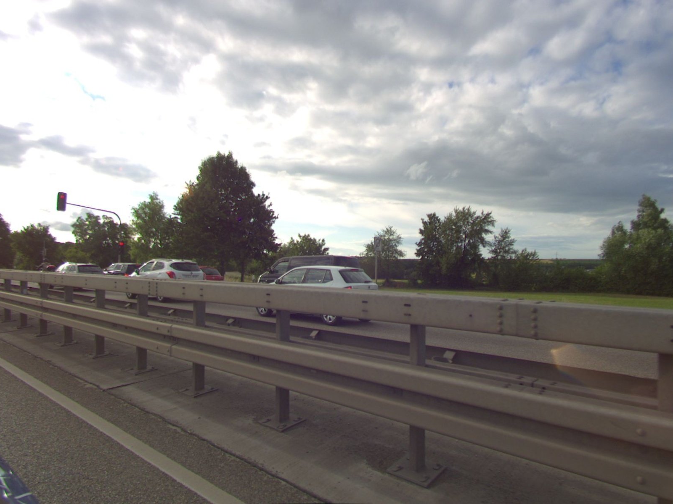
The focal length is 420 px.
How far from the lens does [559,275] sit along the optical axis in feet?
229

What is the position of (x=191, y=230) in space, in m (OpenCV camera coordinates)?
(-11.67, -1.69, 33.21)

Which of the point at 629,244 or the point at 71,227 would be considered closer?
the point at 629,244

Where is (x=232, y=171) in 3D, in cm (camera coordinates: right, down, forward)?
(-960, -718, 3836)

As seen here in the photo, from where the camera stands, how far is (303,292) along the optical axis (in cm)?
1087

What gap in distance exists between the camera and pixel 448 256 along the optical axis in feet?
244

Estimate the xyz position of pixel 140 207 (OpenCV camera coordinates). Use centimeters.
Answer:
(-1844, -408, 3877)

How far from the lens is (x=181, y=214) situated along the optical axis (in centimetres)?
3580

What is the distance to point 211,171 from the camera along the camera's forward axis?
125 ft

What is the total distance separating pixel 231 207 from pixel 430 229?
46.8m

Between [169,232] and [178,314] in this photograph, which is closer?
[178,314]

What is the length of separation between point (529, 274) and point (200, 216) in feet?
188

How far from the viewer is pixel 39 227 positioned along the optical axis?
193 feet

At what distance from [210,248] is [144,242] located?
330 inches

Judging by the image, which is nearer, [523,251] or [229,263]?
[229,263]

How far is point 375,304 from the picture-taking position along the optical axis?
10657 mm

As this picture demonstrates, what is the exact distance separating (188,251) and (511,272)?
188 feet

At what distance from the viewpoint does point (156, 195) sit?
41504 millimetres

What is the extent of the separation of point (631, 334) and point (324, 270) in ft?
25.7

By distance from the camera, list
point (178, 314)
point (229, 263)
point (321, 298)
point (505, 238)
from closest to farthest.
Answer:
point (321, 298) < point (178, 314) < point (229, 263) < point (505, 238)

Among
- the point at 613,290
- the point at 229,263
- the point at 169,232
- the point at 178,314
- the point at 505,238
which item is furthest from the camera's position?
the point at 505,238

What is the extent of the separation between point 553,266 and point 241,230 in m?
56.5

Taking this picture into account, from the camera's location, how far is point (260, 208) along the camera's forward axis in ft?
126
